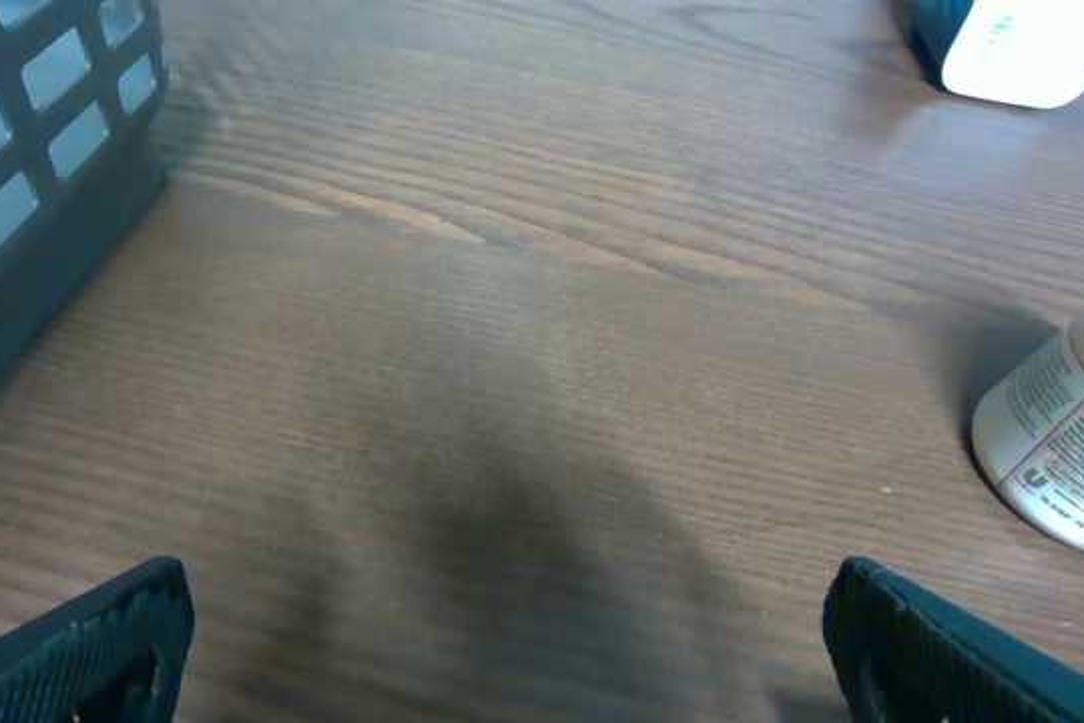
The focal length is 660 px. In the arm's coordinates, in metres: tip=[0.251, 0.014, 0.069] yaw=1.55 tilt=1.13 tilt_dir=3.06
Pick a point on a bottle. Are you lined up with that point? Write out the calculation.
Bottle: at (1074, 440)
Where the gripper would land if it went straight down: (459, 704)
Error right in the image: about 0.173 m
Error up in the image: about 0.066 m
Image right, in the arm's axes = (cos(yaw), sin(yaw)) = (cos(1.55), sin(1.55)) = (0.021, 1.000)
Image up, in the arm's axes = (-sin(yaw), cos(yaw)) = (-1.000, 0.021)
Move = error right * image right + error up * image up = 0.173 * (0.021, 1.000) + 0.066 * (-1.000, 0.021) = (-0.062, 0.174) m
New position = tip + move = (0.251, 0.014) + (-0.062, 0.174) = (0.189, 0.188) m
Distance to move = sqrt((-0.062)^2 + 0.174^2) = 0.185 m
Lined up (within 0.02 m)? 0.185 >= 0.02, so no
